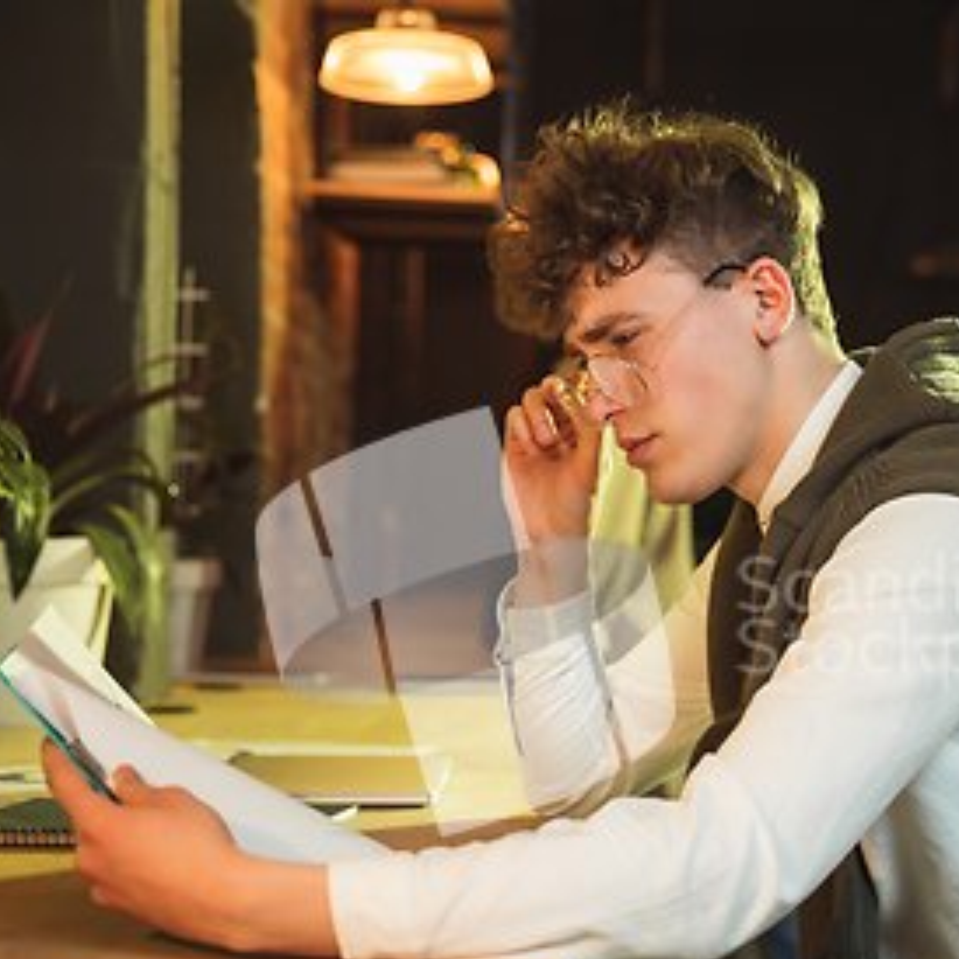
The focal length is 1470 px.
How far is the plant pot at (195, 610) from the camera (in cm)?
243.6
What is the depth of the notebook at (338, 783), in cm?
135.5
